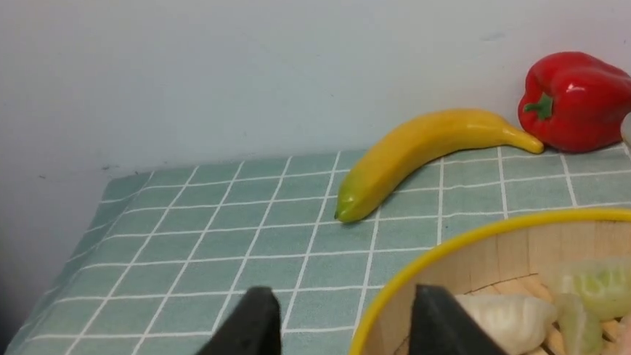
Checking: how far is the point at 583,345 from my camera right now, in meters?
about 0.316 m

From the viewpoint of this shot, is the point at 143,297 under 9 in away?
no

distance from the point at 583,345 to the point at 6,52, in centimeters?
about 57.4 cm

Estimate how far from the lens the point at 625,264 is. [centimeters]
about 35.0 cm

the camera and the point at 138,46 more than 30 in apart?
no

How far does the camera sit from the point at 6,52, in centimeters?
about 64.2 cm

